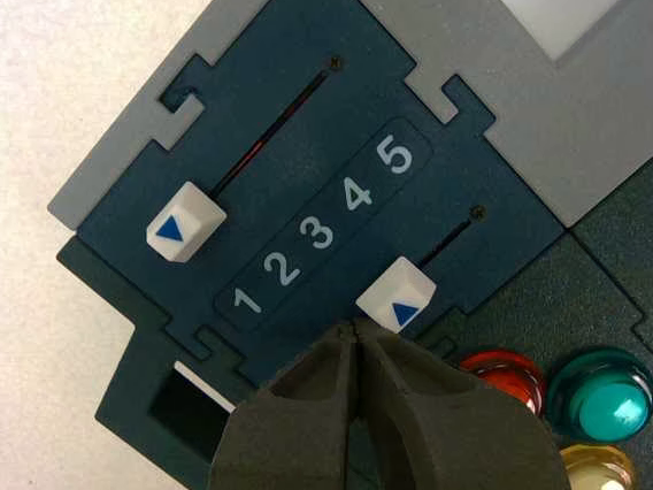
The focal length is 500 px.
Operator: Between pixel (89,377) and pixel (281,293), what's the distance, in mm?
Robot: I get 163 mm.
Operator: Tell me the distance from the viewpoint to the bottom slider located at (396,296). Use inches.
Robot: About 5.2 in from the camera.
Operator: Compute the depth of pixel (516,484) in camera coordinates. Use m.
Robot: About 0.069 m from the camera.
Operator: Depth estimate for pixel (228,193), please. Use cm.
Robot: That's 13.7 cm.
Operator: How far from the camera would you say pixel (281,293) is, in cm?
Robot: About 14.6 cm.
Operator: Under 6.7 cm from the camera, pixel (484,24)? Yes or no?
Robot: No.
